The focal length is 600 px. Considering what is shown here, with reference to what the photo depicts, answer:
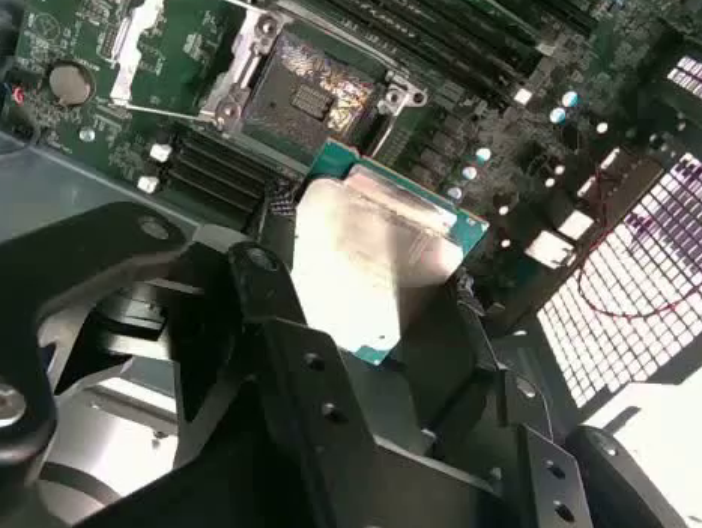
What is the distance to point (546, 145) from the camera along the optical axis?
0.328 metres

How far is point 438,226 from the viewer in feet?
0.492

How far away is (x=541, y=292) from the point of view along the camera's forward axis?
34.5 centimetres

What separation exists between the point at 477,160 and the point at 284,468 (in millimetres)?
277

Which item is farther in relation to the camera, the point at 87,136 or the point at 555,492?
the point at 87,136

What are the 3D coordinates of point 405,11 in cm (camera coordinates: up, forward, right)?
(11.9, 29.0, 2.5)

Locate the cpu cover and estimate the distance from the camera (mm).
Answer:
(167, 32), 294 mm

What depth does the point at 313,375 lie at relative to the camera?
0.269 feet

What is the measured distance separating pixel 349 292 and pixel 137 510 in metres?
0.093

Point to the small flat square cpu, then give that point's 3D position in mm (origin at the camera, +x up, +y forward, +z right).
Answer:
(378, 247), at (4, 146, 6)

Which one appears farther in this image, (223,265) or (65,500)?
(65,500)

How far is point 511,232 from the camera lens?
35.1 cm

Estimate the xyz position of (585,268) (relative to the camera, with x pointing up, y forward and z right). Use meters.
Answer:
(-0.003, 0.322, 0.124)

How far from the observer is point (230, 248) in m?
0.113

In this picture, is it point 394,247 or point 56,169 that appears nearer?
point 394,247

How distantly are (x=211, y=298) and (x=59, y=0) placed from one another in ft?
0.818

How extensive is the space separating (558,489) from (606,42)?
0.274 m

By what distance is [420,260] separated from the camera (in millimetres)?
148

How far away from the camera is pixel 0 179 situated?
0.284 meters
